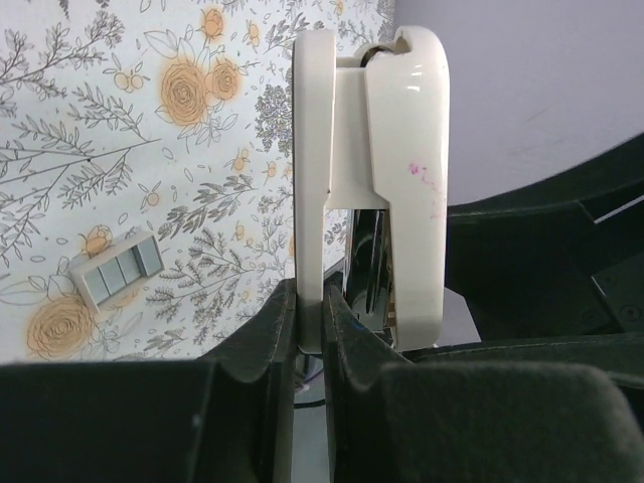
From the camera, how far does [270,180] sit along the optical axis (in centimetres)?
38.1

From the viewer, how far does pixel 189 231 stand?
1.012 feet

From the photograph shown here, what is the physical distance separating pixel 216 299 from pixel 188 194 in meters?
0.104

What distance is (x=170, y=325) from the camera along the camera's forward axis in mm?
314

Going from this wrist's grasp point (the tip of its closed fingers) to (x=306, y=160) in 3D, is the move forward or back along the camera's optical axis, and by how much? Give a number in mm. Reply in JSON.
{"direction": "back", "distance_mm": 42}

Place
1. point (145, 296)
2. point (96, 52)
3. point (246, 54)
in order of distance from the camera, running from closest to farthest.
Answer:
1. point (96, 52)
2. point (145, 296)
3. point (246, 54)

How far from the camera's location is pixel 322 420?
65.5cm

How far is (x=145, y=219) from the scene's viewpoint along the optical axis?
10.67 inches

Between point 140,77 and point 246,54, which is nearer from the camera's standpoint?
point 140,77

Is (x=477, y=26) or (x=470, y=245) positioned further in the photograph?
(x=477, y=26)

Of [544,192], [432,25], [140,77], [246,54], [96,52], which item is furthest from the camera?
[432,25]

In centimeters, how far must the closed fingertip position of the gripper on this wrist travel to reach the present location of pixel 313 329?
2.2

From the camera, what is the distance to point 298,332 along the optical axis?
13.0 cm

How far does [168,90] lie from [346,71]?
0.203 metres

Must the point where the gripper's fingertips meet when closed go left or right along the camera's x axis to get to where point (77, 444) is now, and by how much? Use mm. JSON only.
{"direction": "left", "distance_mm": 17}

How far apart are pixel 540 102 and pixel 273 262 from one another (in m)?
0.414

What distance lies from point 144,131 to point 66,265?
0.096 metres

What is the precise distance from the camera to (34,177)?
20.6cm

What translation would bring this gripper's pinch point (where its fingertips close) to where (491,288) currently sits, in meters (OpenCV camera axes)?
(0.084, 0.002, 0.033)

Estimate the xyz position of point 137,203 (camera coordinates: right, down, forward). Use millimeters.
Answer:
(-118, -28, 263)

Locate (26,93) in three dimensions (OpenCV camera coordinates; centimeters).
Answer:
(-14.4, -7.6, 19.5)

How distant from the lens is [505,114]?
21.44 inches

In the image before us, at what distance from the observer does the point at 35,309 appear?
22.2 centimetres

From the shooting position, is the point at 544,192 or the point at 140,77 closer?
the point at 544,192

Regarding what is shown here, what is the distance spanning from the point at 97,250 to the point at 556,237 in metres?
0.251

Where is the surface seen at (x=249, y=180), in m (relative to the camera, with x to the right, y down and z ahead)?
(-0.058, -0.058, 0.355)
